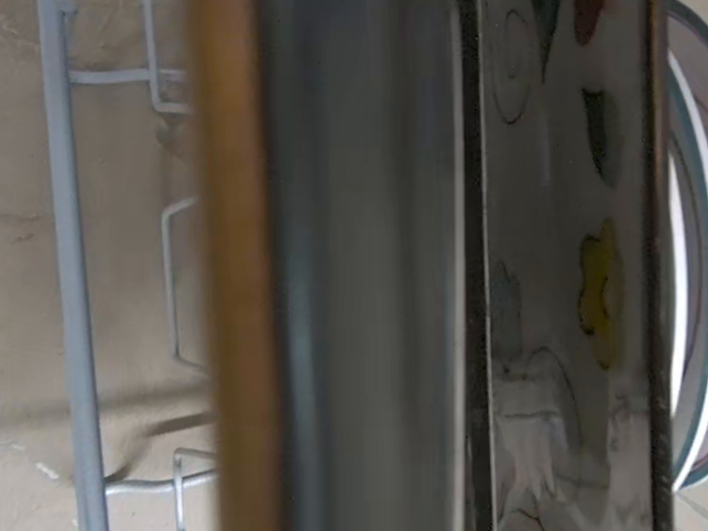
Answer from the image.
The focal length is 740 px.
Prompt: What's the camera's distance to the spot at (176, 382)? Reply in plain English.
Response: Around 315mm.

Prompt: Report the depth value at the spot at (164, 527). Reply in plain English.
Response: 313mm or so.

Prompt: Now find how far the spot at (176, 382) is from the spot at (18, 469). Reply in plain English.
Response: About 65mm.

